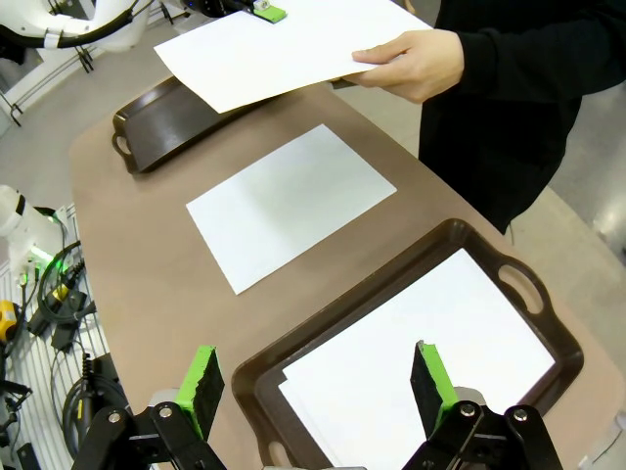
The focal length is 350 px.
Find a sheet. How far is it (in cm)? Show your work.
Pixel: (259, 219)
Edge pixels: (210, 250), (359, 156)
Size in the image = √((359 − 210)² + (250 − 156)²) = 176 px
Physical size ≈ 29.4 cm
Depth = focal length × physical size / size in the image = 350 × 29.4 / 176 = 58.5 cm
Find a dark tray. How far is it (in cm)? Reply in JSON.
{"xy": [275, 423], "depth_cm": 39.8}
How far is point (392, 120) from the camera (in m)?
1.884
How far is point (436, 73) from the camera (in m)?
0.349
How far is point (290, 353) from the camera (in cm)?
43.7
